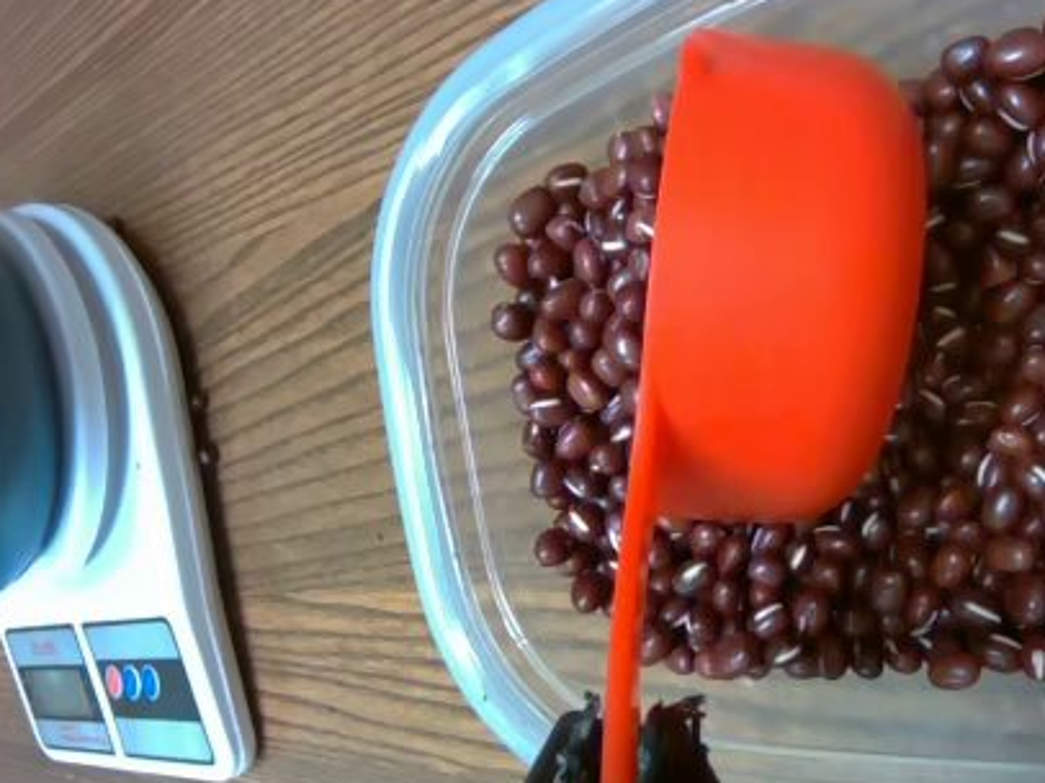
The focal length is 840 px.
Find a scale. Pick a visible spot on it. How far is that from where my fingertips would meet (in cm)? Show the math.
Where the fingertips would meet: at (643, 759), depth: about 9.5 cm
Scale: at (111, 622), depth: about 30.7 cm
Ahead = object depth - fingertip depth = 30.7 - 9.5 = 21.2 cm
Right of the fingertips: about -19.7 cm
Down from the fingertips: about 2.8 cm
Distance = sqrt(ahead^2 + right^2 + down^2) = sqrt(21.2^2 + (-19.7)^2 + 2.8^2) = 29.1 cm
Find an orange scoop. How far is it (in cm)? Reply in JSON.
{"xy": [791, 202], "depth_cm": 8.6}
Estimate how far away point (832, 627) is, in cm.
13.2
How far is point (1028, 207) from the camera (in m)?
0.131
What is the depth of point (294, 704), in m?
0.286
